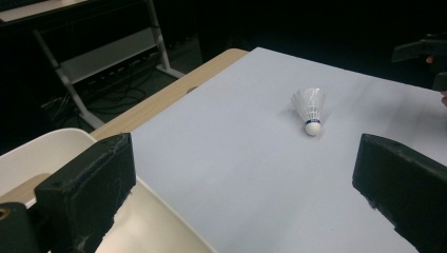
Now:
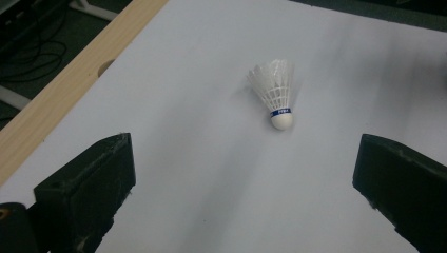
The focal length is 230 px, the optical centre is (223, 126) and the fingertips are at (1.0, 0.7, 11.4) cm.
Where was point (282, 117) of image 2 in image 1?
[313, 125]
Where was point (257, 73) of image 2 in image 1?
[299, 95]
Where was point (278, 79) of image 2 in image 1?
[313, 100]
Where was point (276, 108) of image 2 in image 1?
[309, 119]
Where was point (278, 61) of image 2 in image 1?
[314, 89]
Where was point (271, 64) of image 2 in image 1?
[309, 90]
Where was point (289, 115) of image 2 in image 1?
[318, 125]
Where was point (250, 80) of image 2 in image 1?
[293, 100]
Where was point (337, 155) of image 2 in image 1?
[354, 157]
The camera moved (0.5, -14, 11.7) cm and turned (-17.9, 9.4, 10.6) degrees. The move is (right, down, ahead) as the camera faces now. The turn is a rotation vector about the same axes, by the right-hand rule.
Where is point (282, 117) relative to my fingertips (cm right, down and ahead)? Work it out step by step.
In image 1: (313, 125)
Lens distortion: small
Without the rotation = (313, 125) rotated by (17.9, -9.4, -10.6) degrees = (267, 39)
Shift in y = 39 − 117 = -78 px
Pixels from centre = 39 − 126 = -87 px
Depth = (focal length × move down − pixels from centre × move ahead) / shift = (230 × (-14) − (-87) × 11.7) / (-78) = (-3220 − (-1017.9)) / (-78) = -2202.1 / (-78) = 28.2 cm
Right of the camera = (x − centre x) × depth / focal length = (282 − 223) × 28.2 / 230 = 7.2 cm
Down from the camera = (y − centre y) × depth / focal length = (117 − 126) × 28.2 / 230 = -1.1 cm
Offset = (right, down, depth) − fingertips = (7.2, -1.1, 28.2) − (1.0, 0.7, 11.4) = (6.2, -1.8, 16.8) cm
Between the fingers? no
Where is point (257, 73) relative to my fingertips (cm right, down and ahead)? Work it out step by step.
In image 1: (299, 95)
Lens distortion: small
Without the rotation = (299, 95) rotated by (17.9, -9.4, -10.6) degrees = (250, 8)
Shift in y = 8 − 73 = -65 px
Pixels from centre = 8 − 126 = -118 px
Depth = (focal length × move down − pixels from centre × move ahead) / shift = (230 × (-14) − (-118) × 11.7) / (-65) = (-3220 − (-1380.6)) / (-65) = -1839.4 / (-65) = 28.3 cm
Right of the camera = (x − centre x) × depth / focal length = (257 − 223) × 28.3 / 230 = 4.2 cm
Down from the camera = (y − centre y) × depth / focal length = (73 − 126) × 28.3 / 230 = -6.5 cm
Offset = (right, down, depth) − fingertips = (4.2, -6.5, 28.3) − (1.0, 0.7, 11.4) = (3.2, -7.2, 16.9) cm
Between the fingers? no
